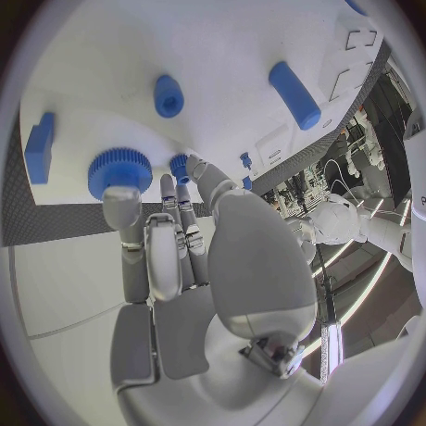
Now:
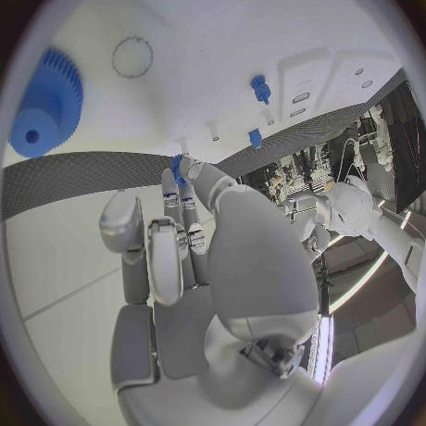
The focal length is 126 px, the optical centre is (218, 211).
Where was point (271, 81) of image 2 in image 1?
[252, 153]
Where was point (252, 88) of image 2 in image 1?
[240, 160]
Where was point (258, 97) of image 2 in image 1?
[245, 166]
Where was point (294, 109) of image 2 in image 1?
[271, 160]
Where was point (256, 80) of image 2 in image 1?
[242, 156]
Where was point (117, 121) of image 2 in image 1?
[161, 188]
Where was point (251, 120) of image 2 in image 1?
[242, 174]
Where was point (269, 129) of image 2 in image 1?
[257, 174]
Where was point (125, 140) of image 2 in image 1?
[162, 197]
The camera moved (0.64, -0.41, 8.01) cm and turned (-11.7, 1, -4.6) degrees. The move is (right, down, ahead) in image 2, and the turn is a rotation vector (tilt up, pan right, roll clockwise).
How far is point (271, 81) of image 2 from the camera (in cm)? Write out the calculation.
In image 1: (252, 153)
Lens distortion: too large to triangulate
Estimated depth ≈ 9.2 cm
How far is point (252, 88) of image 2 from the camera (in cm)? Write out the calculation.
In image 1: (240, 160)
Lens distortion: too large to triangulate
Estimated depth ≈ 10.0 cm
